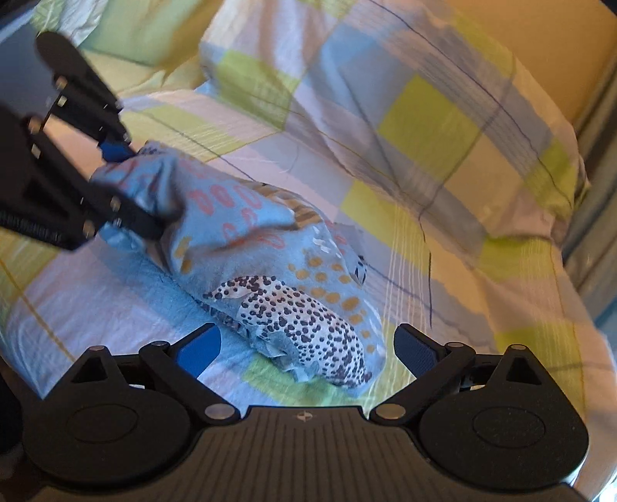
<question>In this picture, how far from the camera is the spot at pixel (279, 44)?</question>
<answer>about 41.7cm</answer>
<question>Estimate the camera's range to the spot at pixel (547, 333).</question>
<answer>about 31.9cm</answer>
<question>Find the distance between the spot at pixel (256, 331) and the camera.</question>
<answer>about 16.6cm</answer>
